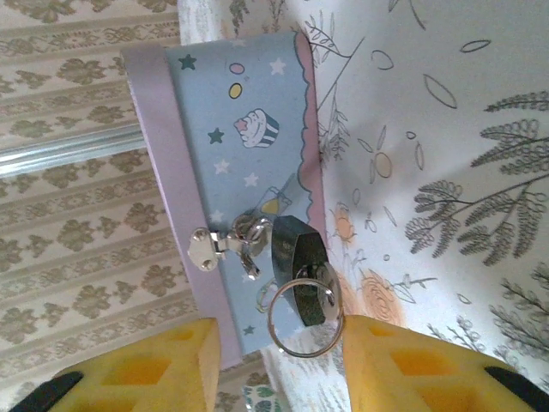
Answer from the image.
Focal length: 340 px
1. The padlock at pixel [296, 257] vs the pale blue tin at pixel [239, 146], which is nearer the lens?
the padlock
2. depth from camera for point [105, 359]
roughly 6.9 cm
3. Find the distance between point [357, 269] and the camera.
roughly 15.7 cm
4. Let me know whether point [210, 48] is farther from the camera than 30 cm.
no
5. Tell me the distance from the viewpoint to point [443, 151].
roughly 8.9 cm
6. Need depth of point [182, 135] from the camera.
roughly 13.0 cm
